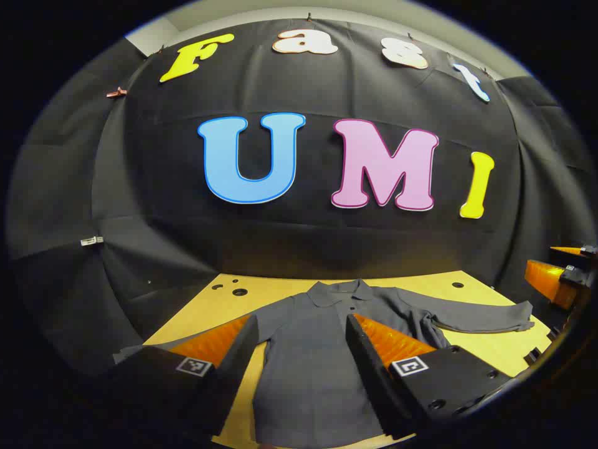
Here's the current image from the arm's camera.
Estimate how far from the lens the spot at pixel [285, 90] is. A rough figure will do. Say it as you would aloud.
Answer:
forty-seven centimetres
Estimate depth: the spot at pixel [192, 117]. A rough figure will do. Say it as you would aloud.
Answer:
fifty centimetres
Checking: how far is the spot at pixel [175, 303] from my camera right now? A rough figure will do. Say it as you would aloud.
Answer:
sixty-five centimetres
